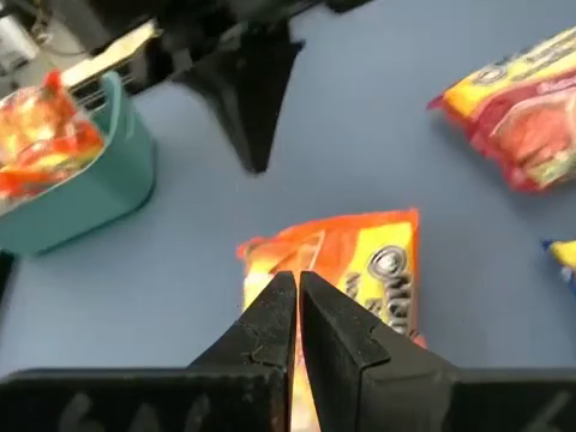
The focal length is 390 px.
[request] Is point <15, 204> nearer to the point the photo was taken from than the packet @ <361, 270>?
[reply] no
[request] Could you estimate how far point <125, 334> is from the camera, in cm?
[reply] 30.3
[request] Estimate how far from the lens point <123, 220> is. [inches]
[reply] 14.9
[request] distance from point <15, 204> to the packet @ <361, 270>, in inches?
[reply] 11.6
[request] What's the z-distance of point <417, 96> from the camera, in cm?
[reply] 32.8
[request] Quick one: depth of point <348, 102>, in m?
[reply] 0.353
